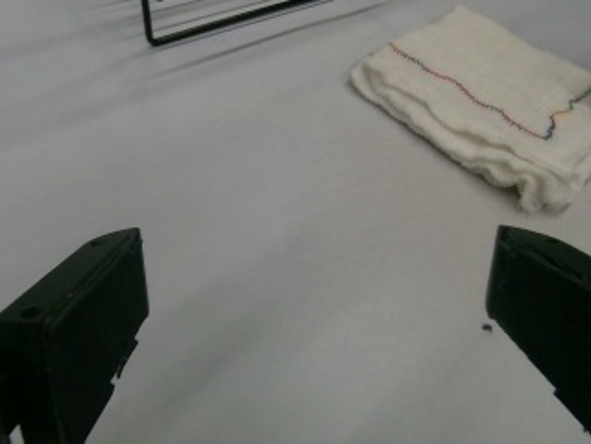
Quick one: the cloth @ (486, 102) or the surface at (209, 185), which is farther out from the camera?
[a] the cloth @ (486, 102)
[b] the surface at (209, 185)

a

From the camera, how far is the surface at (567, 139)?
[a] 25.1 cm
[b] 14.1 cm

a

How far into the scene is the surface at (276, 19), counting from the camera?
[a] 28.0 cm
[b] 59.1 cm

a

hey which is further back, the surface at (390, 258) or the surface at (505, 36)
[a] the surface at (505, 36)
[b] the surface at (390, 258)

a

